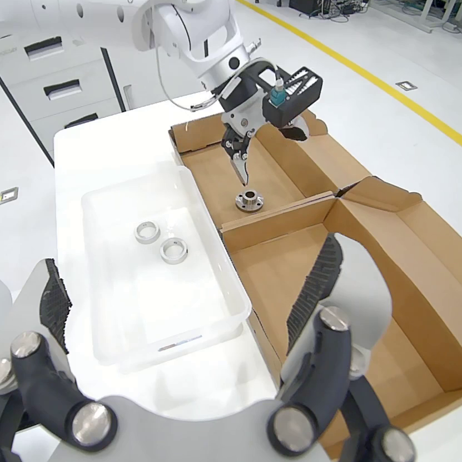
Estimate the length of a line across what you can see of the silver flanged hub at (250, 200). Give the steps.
Real size ~ 5.5 cm
Endpoints: (235, 200), (263, 200)
Apparent size = 263 - 235 = 28 px
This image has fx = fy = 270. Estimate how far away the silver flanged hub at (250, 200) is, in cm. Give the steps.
Distance from the camera = focal length * real size / apparent size = 270 * 5.5 / 28 = 53.0 cm
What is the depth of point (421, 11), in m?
2.705
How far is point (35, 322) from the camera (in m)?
0.087
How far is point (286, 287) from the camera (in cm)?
43.5
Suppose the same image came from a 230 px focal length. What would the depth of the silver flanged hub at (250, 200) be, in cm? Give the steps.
Distance from the camera = focal length * real size / apparent size = 230 * 5.5 / 28 = 45.2 cm
